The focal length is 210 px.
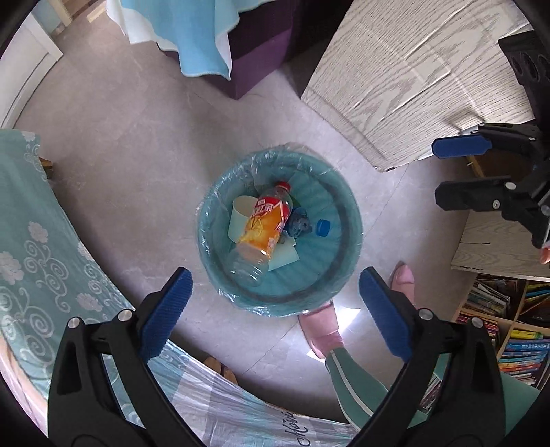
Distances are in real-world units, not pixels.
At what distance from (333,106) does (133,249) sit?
66.2 centimetres

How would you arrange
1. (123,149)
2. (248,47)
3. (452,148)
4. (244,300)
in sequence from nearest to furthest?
(452,148) < (244,300) < (248,47) < (123,149)

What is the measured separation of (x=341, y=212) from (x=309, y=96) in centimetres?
38.1

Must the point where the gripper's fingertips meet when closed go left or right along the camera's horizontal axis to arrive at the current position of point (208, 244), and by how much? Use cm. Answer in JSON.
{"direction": "left", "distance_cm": 9.3}

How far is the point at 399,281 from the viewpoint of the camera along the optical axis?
1.902ft

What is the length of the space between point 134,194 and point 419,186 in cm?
91.5

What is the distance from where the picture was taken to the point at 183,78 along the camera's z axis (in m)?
0.509

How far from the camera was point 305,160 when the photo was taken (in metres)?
0.289

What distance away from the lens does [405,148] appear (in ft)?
1.408

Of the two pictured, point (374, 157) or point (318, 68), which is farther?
point (374, 157)

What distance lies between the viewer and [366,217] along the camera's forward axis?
58.8 cm

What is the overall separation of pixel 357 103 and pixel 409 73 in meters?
0.177

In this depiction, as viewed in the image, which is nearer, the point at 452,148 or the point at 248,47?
the point at 452,148

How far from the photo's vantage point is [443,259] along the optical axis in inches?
25.68

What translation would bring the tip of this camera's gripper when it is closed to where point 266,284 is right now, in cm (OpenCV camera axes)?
(-1.6, 8.4, 24.1)

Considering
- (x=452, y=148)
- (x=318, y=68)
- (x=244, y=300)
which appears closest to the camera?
(x=452, y=148)

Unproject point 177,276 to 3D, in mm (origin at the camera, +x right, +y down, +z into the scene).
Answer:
(-49, 29, 95)

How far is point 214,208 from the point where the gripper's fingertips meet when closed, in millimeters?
189

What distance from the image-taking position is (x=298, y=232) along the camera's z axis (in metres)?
0.449

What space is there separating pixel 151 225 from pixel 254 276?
0.352m

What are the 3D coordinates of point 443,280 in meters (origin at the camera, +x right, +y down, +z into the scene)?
(0.706, 0.259, 0.655)

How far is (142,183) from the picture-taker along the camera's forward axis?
0.490 m

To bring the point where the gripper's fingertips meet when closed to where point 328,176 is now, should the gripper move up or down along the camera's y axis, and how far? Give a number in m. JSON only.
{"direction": "up", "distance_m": 0.095}

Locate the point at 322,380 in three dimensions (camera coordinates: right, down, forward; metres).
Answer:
(0.161, 0.561, 0.563)

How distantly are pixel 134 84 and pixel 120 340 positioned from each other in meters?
0.771

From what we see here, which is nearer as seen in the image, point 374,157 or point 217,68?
point 217,68

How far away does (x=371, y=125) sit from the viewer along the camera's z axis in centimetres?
45.5
